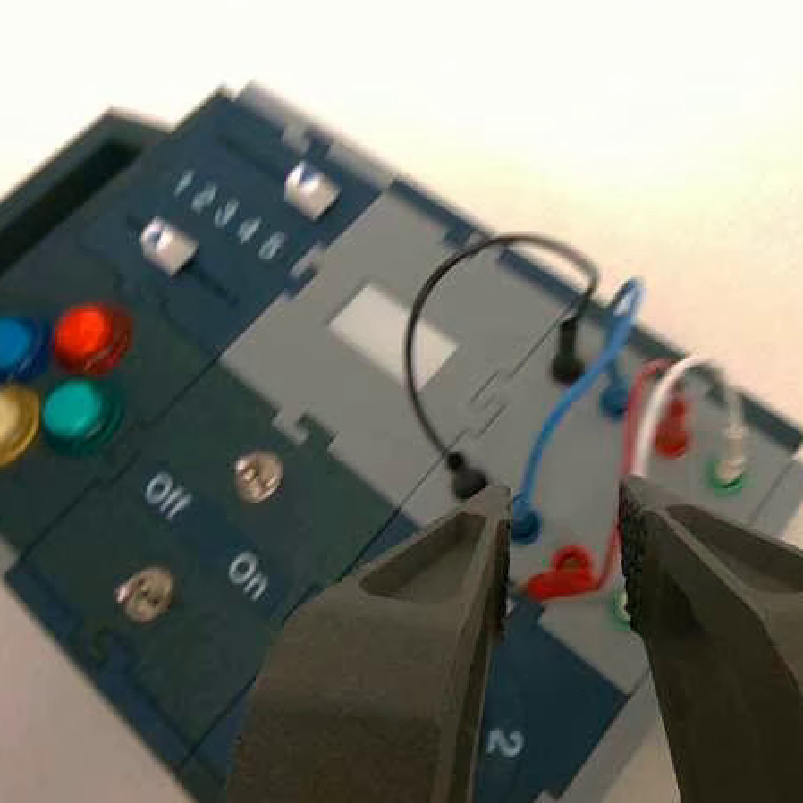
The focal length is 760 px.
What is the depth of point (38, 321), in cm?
31.1
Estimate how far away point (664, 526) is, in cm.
11.1
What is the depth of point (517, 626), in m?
0.25
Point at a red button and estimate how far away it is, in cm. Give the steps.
Location: (93, 329)
Opposite edges: (54, 339), (129, 339)
Span in the image = 129 - 54 = 75 px
True span ≈ 2.8 cm
Distance from the camera = focal length · true span / span in the image = 760 · 2.8 / 75 = 28.4 cm
